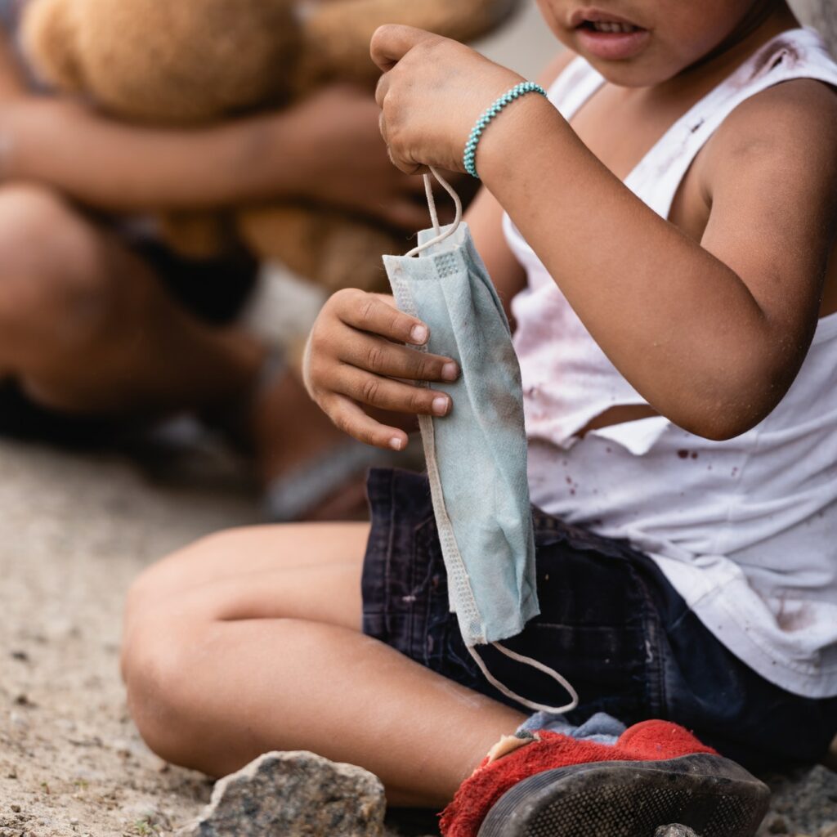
[INFO] length estimate for the blue surgical mask at (476, 443): 229 mm
